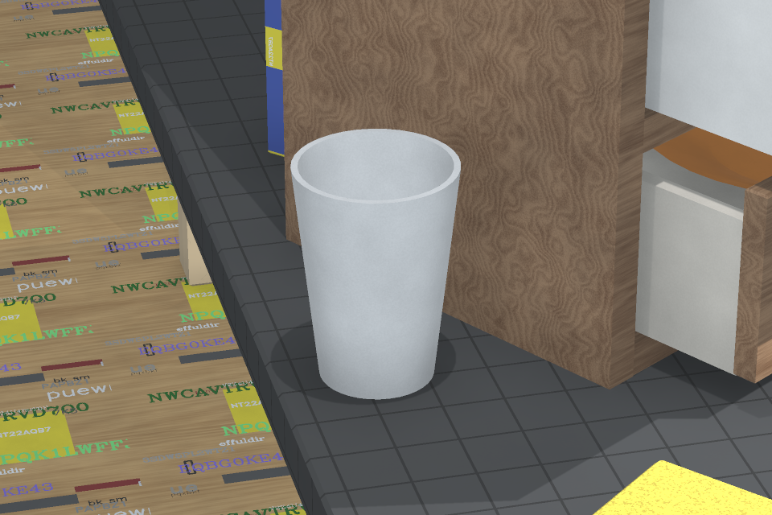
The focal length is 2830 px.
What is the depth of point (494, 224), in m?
1.271
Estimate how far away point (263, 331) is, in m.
1.301
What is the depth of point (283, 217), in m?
1.403
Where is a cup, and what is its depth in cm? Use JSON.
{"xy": [375, 255], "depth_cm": 120.4}
